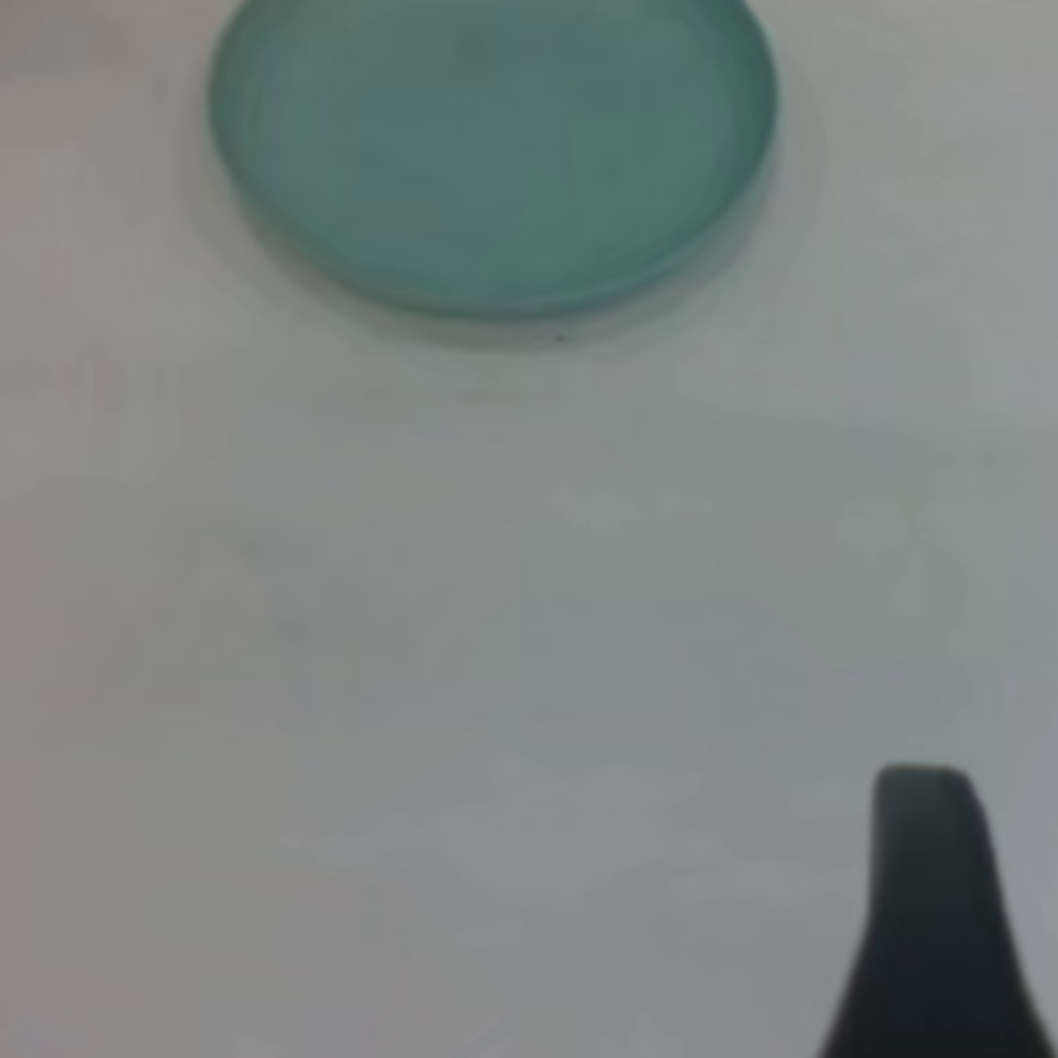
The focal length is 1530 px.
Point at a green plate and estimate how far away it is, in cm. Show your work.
Location: (496, 104)
Opposite edges: (210, 107), (773, 107)
Size in pixels = 773 - 210 = 563 px
Physical size ≈ 20.5 cm
Depth = focal length × physical size / size in pixels = 1530 × 20.5 / 563 = 55.7 cm
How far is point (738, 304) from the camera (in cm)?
54.0
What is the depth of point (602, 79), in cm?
58.5
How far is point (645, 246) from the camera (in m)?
0.545
